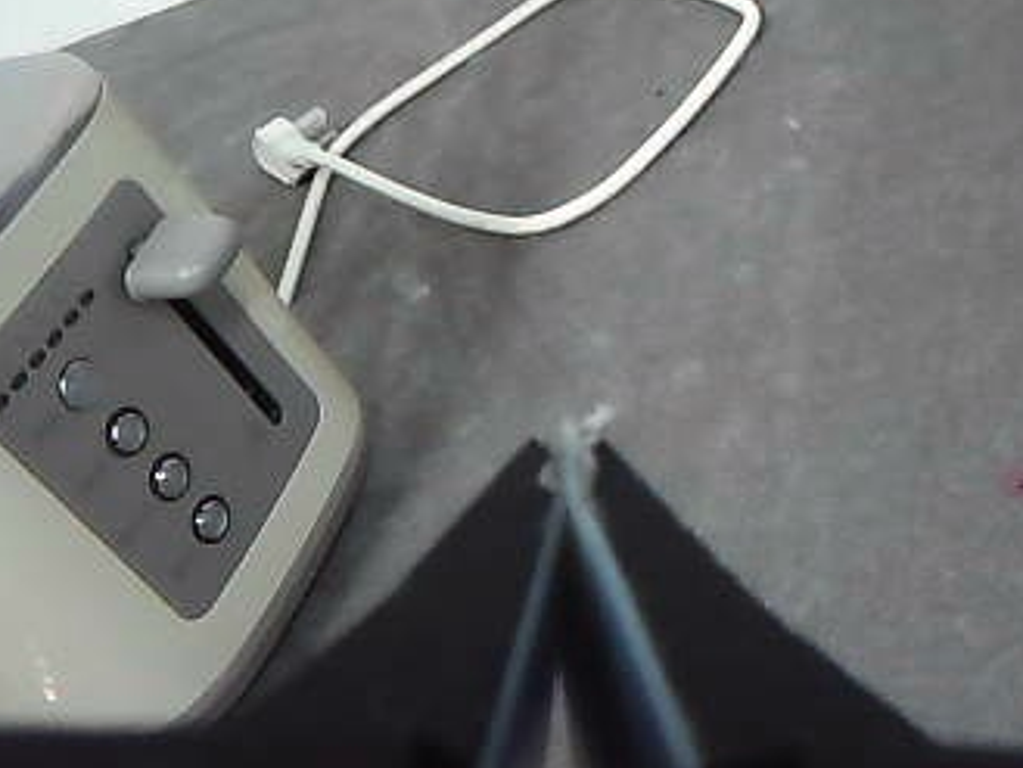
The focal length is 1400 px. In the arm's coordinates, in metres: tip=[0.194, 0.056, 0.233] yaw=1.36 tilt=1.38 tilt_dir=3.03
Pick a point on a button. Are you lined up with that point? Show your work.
Button: pixel (129, 430)
Going straight down, the gripper lands: below the image
Gap right in the image: about -0.192 m
Gap up in the image: about 0.193 m
Image right, in the arm's axes = (cos(yaw), sin(yaw)) = (cos(1.36), sin(1.36)) = (0.209, 0.978)
Image up, in the arm's axes = (-sin(yaw), cos(yaw)) = (-0.978, 0.209)
Move = gap right * image right + gap up * image up = -0.192 * (0.209, 0.978) + 0.193 * (-0.978, 0.209) = (-0.229, -0.147) m
New position = tip + move = (0.194, 0.056) + (-0.229, -0.147) = (-0.035, -0.091) m
Distance to move = sqrt((-0.229)^2 + (-0.147)^2) = 0.272 m
Lined up (within 0.02 m)? 0.272 >= 0.02, so no
